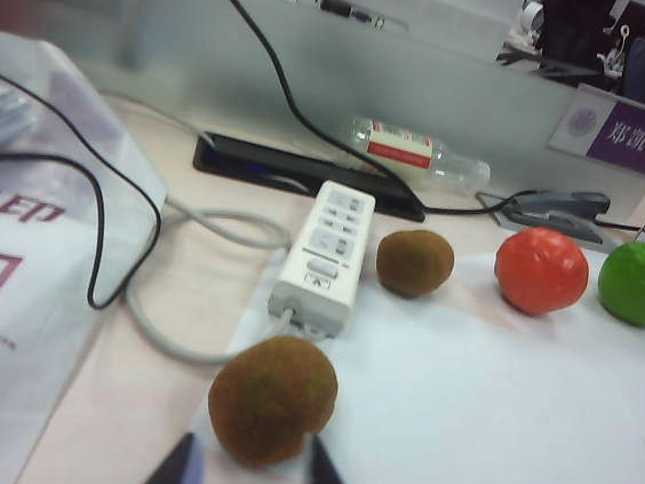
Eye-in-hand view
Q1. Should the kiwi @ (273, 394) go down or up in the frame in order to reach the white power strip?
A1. up

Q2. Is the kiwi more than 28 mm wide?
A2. Yes.

